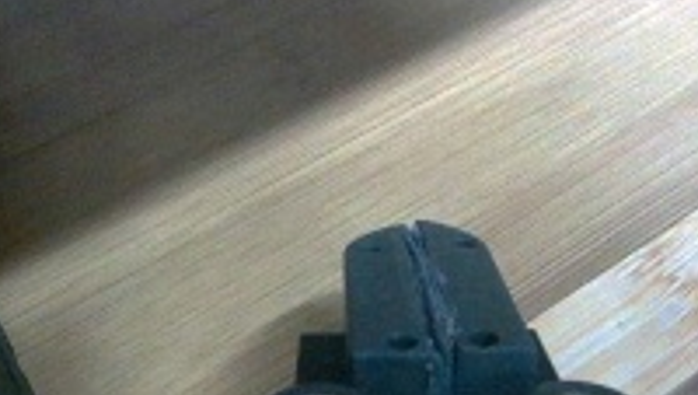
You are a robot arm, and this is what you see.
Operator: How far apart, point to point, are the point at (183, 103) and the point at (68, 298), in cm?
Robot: I'd say 4.8cm.
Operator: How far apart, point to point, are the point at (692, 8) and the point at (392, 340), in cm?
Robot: I'd say 12.0cm.
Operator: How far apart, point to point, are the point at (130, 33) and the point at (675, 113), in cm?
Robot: I'd say 11.4cm.
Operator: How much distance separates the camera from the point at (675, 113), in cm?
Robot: Close to 14.6cm.
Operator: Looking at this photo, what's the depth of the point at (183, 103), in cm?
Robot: Somewhere near 15.5cm.
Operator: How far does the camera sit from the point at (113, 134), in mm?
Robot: Roughly 151mm.
